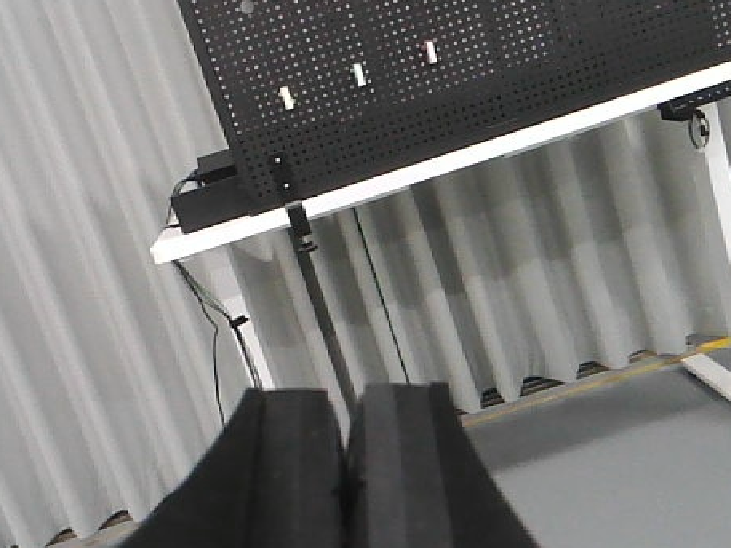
Question: How do point (475,64) and point (227,416) compare, which is closer to the camera? Answer in a sentence.
Answer: Of point (475,64) and point (227,416), the one in front from the camera's view is point (475,64).

Question: Quick one: how much further out is point (632,456) than point (259,8)? Answer in a sentence.
Answer: The depth of point (632,456) exceeds that of point (259,8) by 59 centimeters.

Question: How much larger is the depth of point (511,385) than that of point (599,481)? Answer in a sentence.
Answer: How much farther point (511,385) is than point (599,481) from the camera: 39 centimeters.

Question: At what distance from the camera does point (509,173) appear? Answer in a sentence.
Answer: Point (509,173) has a depth from the camera of 204 centimeters.

